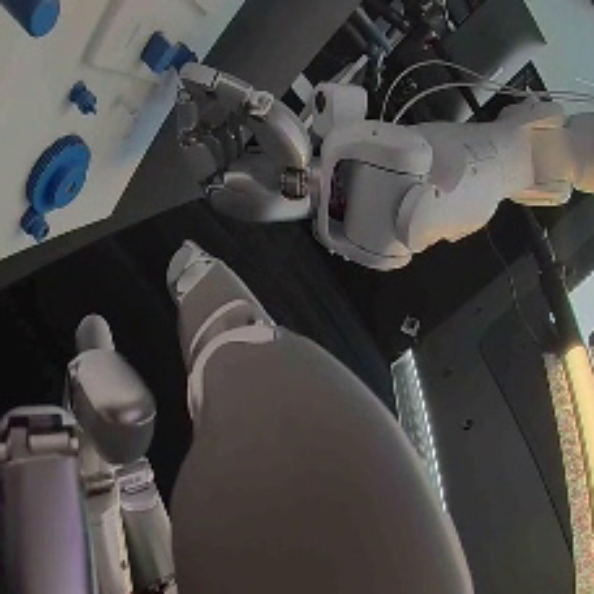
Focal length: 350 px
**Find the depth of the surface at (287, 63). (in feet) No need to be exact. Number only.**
2

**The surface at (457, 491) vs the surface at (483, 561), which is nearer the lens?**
surface at (483, 561)

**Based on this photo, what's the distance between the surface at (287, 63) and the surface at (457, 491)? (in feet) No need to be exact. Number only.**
6

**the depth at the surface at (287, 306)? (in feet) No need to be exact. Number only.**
6

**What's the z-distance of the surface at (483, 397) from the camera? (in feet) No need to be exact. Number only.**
7

